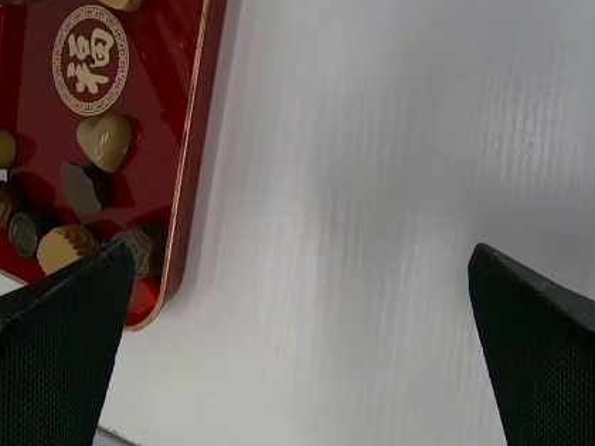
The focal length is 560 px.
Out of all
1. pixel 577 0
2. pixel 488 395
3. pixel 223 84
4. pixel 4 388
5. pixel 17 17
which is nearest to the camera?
pixel 4 388

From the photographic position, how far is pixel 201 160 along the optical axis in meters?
0.252

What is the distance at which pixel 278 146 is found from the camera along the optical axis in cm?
23.2

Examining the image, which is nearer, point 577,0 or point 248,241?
point 577,0

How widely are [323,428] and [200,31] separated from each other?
17.6cm

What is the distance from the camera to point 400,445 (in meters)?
0.223

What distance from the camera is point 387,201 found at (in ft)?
0.695

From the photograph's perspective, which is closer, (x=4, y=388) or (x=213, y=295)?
(x=4, y=388)

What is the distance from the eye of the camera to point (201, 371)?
269 mm

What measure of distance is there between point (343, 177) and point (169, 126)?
0.091 metres

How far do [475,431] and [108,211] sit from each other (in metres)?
0.197

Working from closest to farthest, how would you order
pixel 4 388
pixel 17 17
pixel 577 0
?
1. pixel 4 388
2. pixel 577 0
3. pixel 17 17

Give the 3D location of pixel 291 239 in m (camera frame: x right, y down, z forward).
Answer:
(-0.003, 0.007, 0.235)

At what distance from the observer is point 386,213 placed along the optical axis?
213mm

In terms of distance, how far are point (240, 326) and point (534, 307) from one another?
167 mm

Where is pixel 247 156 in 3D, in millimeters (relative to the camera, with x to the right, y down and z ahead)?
(-22, -29, 241)

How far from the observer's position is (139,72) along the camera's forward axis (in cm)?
26.3

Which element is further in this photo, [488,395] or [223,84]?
[223,84]

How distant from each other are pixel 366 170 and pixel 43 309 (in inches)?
5.47

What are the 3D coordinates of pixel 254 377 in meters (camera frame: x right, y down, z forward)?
(-0.019, 0.069, 0.254)

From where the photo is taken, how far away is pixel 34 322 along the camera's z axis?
3.88 inches

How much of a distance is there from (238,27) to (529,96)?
0.123 metres

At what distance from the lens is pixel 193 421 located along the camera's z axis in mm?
276
